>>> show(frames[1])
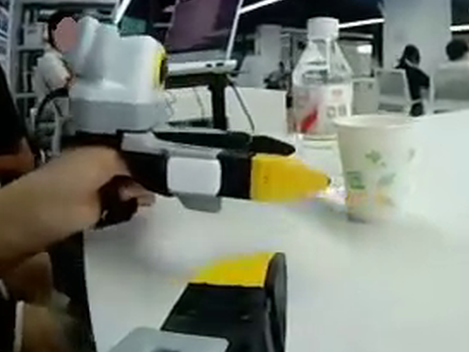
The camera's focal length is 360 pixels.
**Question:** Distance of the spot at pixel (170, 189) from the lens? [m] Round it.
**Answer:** 0.22 m.

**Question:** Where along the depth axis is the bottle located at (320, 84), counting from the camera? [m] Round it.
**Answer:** 0.32 m.

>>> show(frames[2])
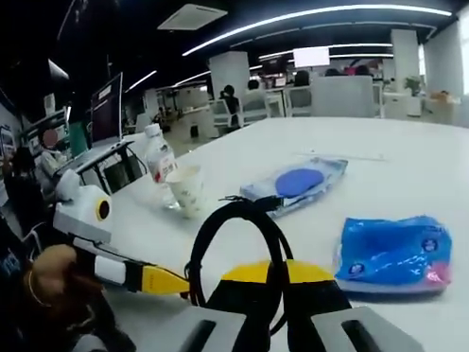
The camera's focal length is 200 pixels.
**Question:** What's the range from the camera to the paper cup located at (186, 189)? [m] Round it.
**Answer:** 0.33 m.

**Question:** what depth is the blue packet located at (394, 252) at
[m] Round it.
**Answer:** 0.14 m.

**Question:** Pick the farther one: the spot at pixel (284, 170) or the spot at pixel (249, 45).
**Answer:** The spot at pixel (249, 45).

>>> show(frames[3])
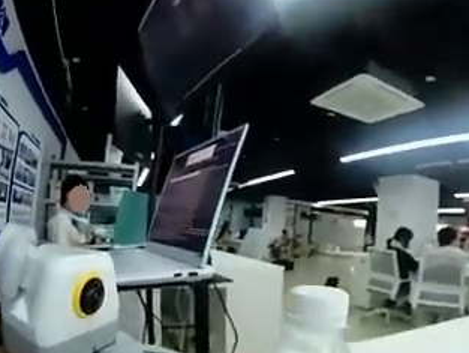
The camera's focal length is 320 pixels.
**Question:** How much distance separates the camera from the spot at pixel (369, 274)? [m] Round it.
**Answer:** 3.15 m.

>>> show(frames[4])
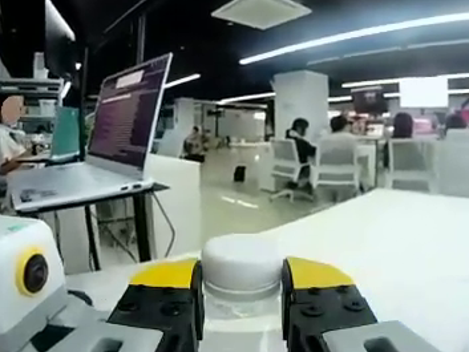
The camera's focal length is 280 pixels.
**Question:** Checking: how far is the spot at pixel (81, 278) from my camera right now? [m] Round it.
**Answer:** 0.39 m.

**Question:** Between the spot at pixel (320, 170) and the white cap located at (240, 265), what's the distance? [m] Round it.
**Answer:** 2.99 m.

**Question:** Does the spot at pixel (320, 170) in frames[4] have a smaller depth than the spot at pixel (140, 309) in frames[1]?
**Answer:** No.

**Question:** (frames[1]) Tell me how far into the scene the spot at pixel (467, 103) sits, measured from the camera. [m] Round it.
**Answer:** 2.52 m.

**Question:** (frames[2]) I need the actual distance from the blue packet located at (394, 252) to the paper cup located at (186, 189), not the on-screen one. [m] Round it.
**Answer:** 0.31 m.

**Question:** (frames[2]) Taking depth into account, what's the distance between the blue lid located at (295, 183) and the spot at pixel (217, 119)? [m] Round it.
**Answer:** 3.54 m.

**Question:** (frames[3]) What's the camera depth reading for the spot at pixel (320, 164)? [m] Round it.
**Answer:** 5.15 m.

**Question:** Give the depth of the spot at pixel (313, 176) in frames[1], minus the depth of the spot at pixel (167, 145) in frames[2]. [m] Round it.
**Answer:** -0.17 m.

